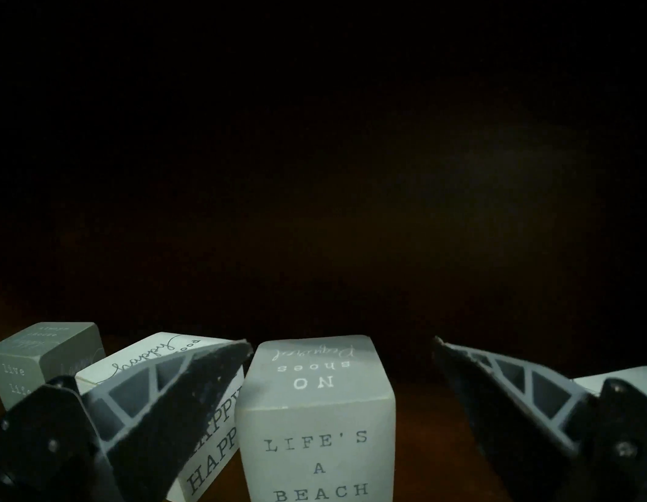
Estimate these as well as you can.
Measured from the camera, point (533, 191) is 24.9 cm away.
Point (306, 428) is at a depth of 12.8 cm.
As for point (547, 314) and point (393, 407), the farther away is point (547, 314).
